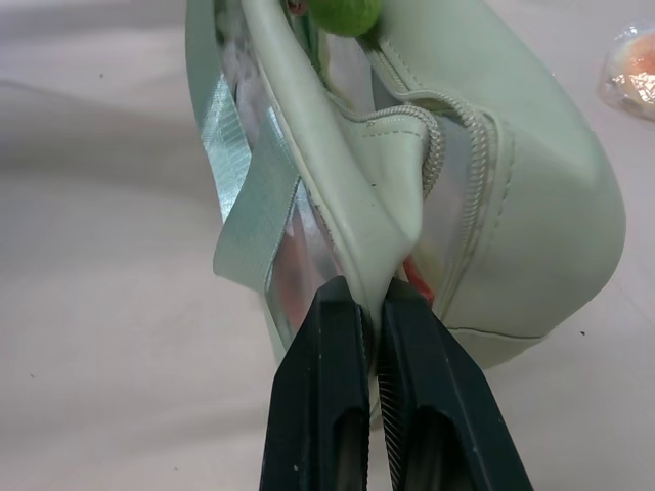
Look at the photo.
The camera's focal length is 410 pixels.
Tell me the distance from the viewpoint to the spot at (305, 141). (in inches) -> approx. 3.5 inches
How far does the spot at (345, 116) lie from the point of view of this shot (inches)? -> approx. 4.0 inches
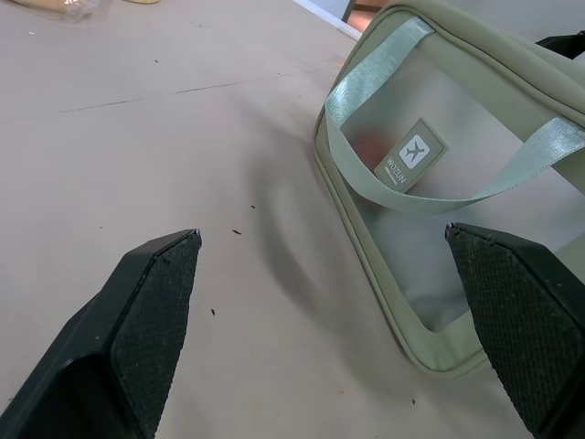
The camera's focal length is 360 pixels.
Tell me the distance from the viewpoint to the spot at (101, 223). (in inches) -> approx. 8.2 inches
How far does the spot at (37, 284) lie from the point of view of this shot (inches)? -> approx. 6.8 inches
